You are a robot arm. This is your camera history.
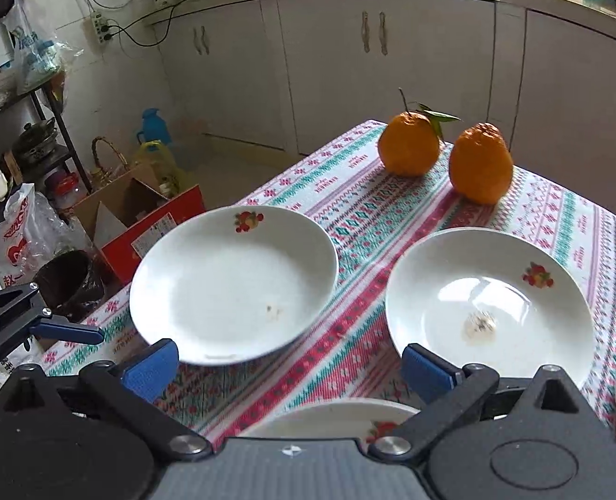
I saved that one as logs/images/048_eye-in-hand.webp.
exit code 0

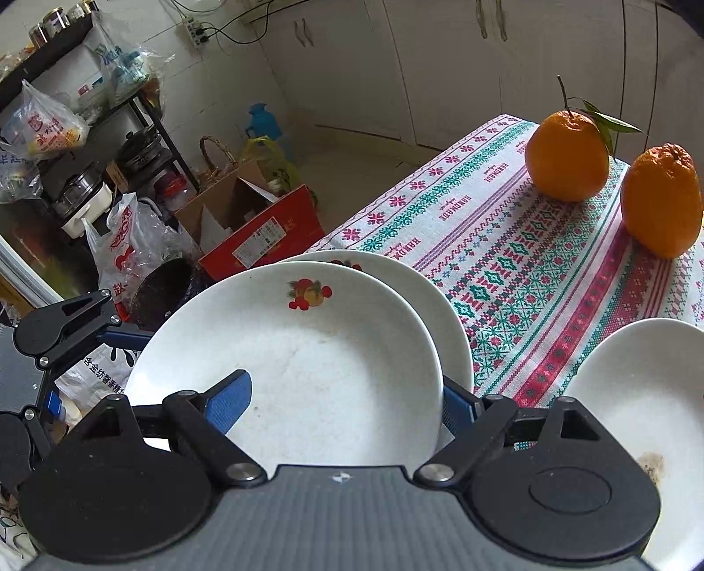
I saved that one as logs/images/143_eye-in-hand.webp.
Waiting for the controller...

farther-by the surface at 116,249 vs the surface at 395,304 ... 778 millimetres.
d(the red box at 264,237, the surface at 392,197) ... 515 millimetres.
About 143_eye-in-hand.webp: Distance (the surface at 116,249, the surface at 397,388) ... 1146 millimetres.
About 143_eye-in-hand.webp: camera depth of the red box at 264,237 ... 750 millimetres.
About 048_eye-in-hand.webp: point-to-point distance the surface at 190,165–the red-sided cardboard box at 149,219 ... 992 millimetres.
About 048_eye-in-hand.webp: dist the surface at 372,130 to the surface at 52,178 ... 1348 millimetres.
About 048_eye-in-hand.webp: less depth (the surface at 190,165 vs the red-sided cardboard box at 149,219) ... The red-sided cardboard box at 149,219.
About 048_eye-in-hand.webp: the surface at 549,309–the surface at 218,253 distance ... 312 millimetres.
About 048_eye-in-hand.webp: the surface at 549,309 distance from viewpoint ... 248 millimetres.
